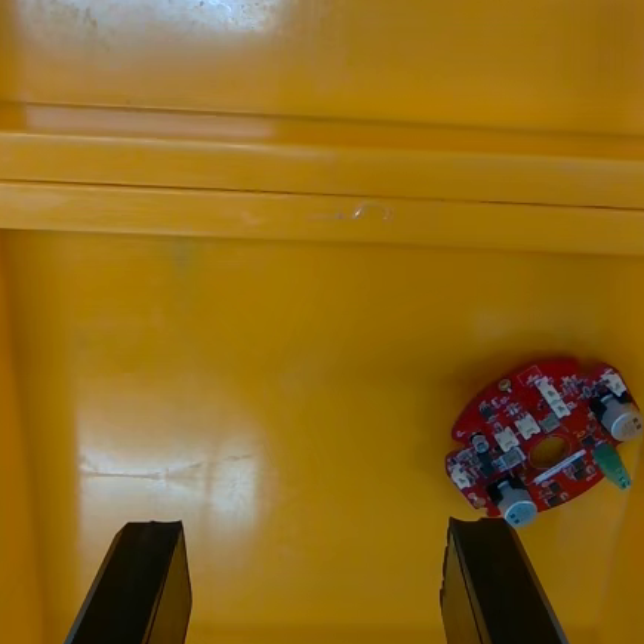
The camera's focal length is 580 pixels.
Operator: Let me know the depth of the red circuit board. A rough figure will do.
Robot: 0.27 metres
